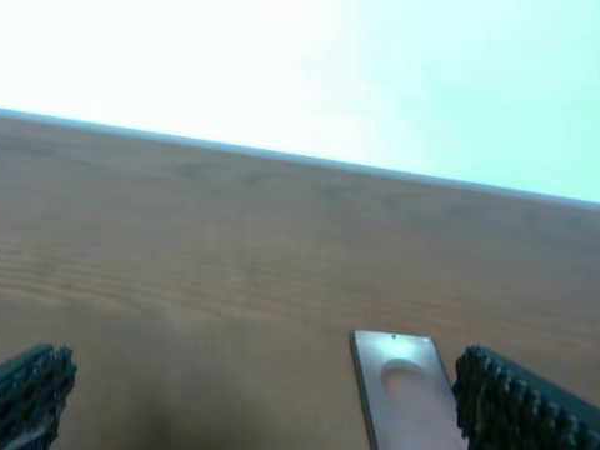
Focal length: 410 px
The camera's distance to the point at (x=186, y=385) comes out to 29 centimetres.
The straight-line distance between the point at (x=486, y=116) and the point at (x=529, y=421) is 65 centimetres.
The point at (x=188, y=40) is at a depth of 53 centimetres.
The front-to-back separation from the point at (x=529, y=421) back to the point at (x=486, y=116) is 57 centimetres.
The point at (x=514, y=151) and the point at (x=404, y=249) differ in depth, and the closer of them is the point at (x=404, y=249).
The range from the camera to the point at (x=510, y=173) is 71 centimetres.
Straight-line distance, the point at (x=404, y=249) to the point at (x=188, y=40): 39 centimetres.
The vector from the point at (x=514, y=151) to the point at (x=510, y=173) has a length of 4 centimetres.
